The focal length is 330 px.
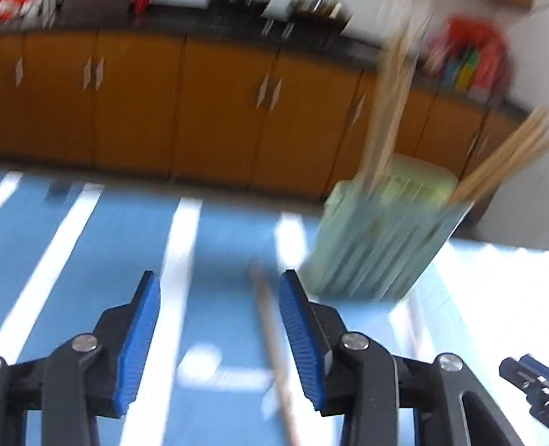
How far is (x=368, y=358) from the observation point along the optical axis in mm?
75

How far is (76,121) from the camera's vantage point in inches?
50.60

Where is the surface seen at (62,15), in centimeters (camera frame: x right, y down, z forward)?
(-105.2, -106.9, 119.5)

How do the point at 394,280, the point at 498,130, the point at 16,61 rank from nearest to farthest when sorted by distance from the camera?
the point at 394,280 < the point at 16,61 < the point at 498,130

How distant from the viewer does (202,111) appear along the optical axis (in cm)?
134.9

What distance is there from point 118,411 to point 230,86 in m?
1.38

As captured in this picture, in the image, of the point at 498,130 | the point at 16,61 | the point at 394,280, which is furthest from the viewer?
the point at 498,130

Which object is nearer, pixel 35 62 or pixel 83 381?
pixel 83 381

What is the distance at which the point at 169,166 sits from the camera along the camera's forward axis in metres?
1.50

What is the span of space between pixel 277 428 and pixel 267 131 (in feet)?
4.40

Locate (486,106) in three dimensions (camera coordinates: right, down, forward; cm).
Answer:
(117.3, -58.2, 143.8)

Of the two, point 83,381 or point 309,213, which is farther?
point 309,213

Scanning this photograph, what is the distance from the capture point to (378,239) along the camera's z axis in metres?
0.30

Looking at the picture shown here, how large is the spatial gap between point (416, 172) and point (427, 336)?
0.18 meters

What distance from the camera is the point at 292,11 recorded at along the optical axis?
4.447 feet

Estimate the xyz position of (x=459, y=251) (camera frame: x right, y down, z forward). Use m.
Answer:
(0.312, 0.052, 0.492)

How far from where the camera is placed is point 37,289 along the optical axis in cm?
25.4

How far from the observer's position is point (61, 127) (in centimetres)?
129.0

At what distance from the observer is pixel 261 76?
1.28 metres

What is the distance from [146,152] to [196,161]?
9.46 inches

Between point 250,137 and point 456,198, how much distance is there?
1.25m

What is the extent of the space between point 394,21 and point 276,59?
1015mm

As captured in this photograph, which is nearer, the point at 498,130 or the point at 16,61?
the point at 16,61
